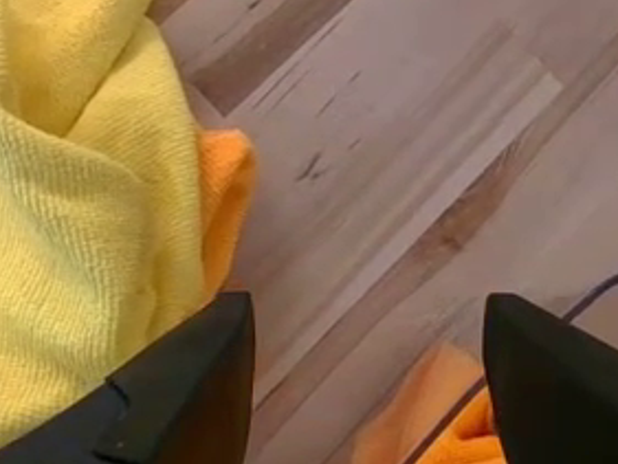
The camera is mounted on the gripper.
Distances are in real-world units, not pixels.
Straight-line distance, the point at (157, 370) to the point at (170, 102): 18 centimetres.
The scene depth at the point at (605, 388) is 7 centimetres.
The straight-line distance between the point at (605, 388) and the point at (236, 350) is 4 centimetres.
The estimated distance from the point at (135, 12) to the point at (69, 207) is 9 centimetres.
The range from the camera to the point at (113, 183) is 20 centimetres.
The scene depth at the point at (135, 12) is 25 centimetres.
